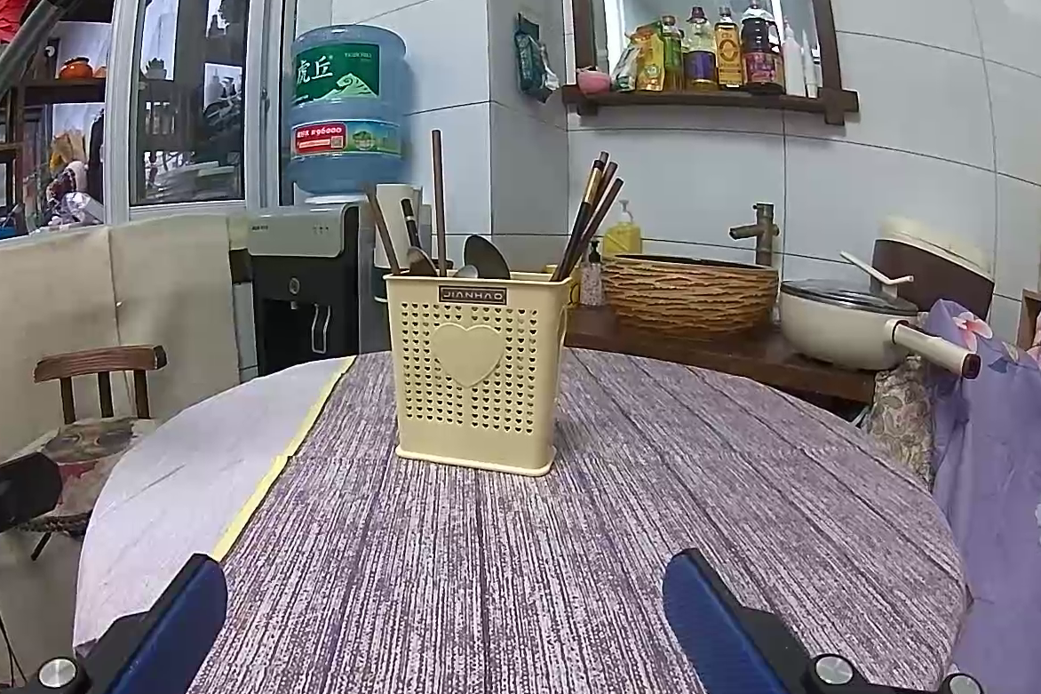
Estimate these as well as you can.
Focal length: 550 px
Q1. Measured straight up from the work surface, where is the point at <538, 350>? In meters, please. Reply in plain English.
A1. Its height is 0.100 m.

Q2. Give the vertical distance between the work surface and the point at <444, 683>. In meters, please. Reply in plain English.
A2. Its height is 0.000 m.

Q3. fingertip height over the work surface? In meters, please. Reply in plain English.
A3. The tips are 0.114 m up.

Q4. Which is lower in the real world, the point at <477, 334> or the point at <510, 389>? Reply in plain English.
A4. It's the point at <510, 389>.

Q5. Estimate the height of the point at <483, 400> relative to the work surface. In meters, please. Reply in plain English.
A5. Its height is 0.057 m.

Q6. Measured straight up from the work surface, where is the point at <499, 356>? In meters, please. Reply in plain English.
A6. Its height is 0.094 m.

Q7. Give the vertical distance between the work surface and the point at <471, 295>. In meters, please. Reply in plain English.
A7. It's 0.139 m up.

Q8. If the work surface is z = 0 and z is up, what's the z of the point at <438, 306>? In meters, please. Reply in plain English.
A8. Its height is 0.129 m.

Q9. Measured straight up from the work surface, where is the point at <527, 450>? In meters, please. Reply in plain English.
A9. It's 0.020 m up.

